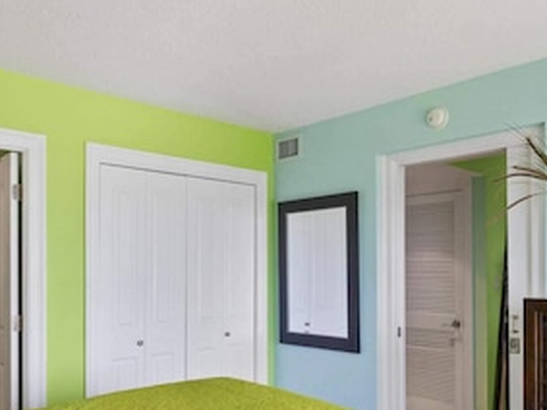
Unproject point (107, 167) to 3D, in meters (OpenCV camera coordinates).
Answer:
(-0.94, -0.20, 3.19)

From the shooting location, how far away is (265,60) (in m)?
2.67

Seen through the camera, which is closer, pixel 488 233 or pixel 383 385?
pixel 383 385

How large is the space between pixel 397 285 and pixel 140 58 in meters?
1.92

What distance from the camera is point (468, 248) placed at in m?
3.99

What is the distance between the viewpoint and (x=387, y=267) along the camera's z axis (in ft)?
10.7

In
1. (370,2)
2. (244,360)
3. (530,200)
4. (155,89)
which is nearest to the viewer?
(370,2)

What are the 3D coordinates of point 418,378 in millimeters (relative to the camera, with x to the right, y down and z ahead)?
(1189, 1417, 4193)

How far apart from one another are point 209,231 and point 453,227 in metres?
1.88

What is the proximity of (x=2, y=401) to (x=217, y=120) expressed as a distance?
2.08 m

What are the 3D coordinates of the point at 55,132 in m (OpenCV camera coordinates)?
(-1.15, -0.37, 3.01)

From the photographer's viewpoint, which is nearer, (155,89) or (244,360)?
(155,89)

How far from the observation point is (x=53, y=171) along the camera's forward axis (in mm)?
2989

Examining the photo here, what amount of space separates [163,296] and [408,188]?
2205mm

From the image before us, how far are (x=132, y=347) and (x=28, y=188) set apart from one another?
3.45 ft

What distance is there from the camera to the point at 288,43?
248 cm

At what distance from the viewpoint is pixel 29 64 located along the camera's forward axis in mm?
2779

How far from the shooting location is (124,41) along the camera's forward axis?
2.49 meters

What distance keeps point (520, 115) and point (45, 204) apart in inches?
97.7

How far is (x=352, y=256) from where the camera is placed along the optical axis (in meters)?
3.37

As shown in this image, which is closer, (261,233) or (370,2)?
(370,2)

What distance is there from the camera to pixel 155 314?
10.8 ft

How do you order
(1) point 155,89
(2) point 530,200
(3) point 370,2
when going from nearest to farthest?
(3) point 370,2, (2) point 530,200, (1) point 155,89
